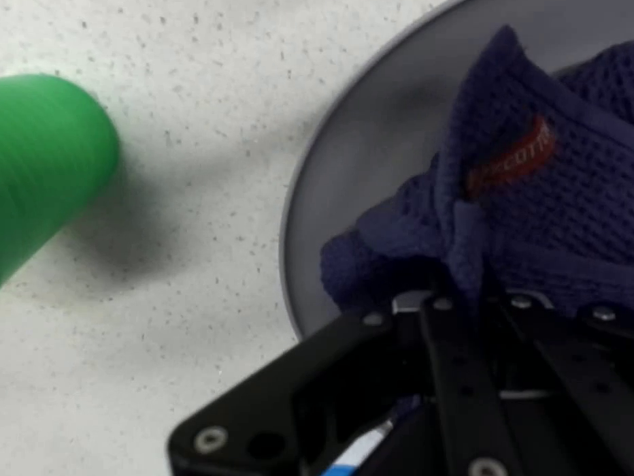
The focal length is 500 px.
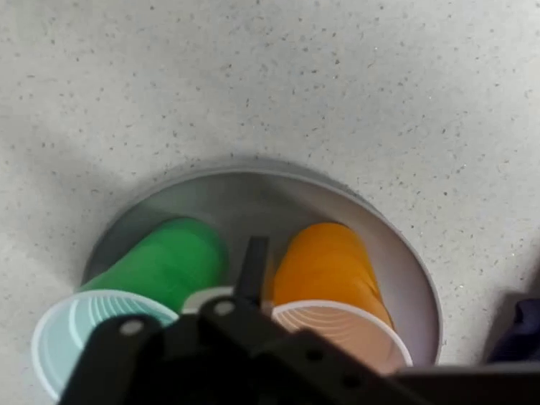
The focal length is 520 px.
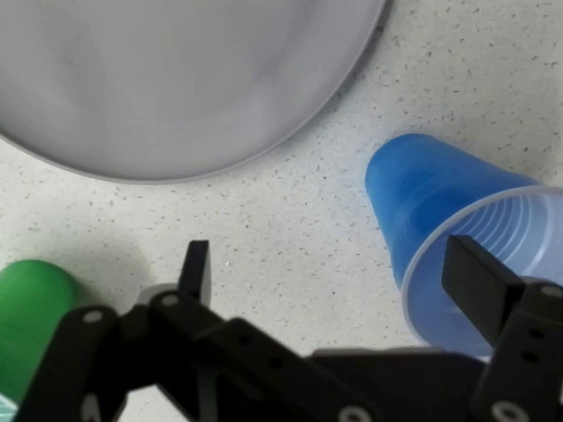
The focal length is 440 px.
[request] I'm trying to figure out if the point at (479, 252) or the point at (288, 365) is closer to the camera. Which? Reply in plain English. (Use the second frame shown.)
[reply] It's the point at (288, 365).
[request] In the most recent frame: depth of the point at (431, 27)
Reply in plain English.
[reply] 25.9 cm from the camera.
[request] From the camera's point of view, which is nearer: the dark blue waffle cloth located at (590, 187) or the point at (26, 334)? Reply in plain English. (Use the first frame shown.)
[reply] the dark blue waffle cloth located at (590, 187)
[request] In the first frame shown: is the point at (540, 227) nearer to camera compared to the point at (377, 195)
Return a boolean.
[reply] true
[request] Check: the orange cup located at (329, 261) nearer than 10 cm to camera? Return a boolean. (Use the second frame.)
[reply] false
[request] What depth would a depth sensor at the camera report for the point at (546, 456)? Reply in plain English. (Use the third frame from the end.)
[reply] Somewhere near 7.9 cm.
